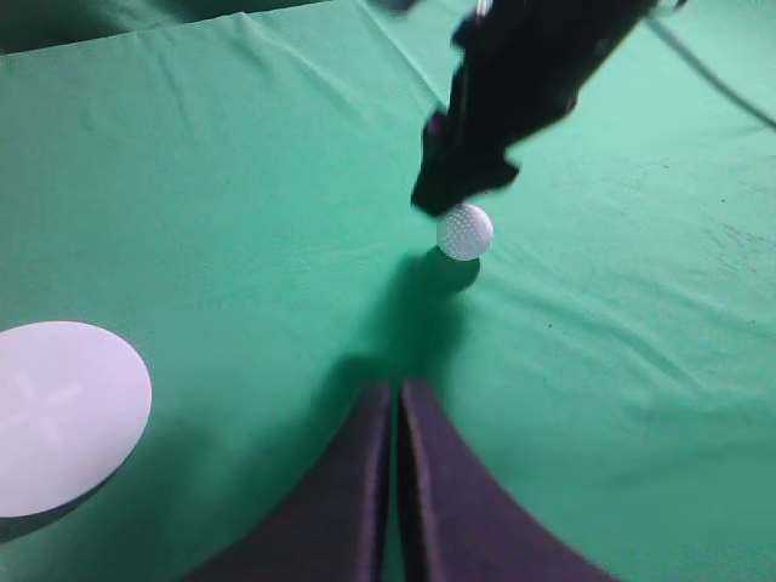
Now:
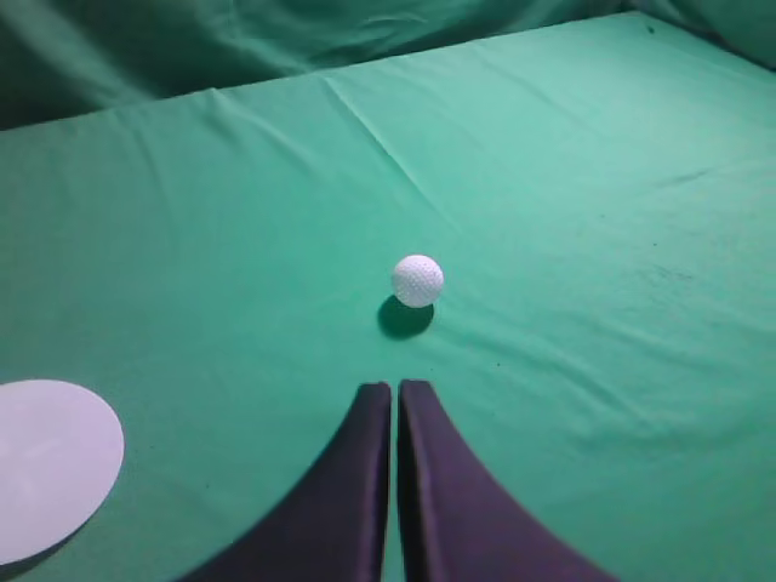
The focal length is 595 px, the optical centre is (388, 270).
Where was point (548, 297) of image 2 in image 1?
[605, 254]
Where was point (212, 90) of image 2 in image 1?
[241, 14]
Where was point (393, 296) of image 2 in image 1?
[437, 247]
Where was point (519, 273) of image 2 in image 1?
[573, 227]
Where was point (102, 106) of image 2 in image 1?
[125, 28]
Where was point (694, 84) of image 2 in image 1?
[766, 24]
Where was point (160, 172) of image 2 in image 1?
[186, 102]
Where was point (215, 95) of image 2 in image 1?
[244, 19]
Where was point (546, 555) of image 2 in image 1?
on the gripper
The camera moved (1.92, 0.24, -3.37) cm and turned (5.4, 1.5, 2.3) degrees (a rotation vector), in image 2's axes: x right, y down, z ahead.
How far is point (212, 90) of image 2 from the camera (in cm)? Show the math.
Same point in image 1: (241, 14)
Lens distortion: small
With the camera's turn undone = (241, 14) rotated by (-5.4, -1.5, -2.3) degrees = (221, 83)
Shift in x = 221 − 212 = 9 px, too small to triangulate
Depth ≈ 68.4 cm
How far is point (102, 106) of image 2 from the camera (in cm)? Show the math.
Same point in image 1: (125, 28)
Lens distortion: small
With the camera's turn undone = (125, 28) rotated by (-5.4, -1.5, -2.3) degrees = (107, 99)
Shift in y = 99 − 106 = -7 px, too small to triangulate
Depth ≈ 65.6 cm
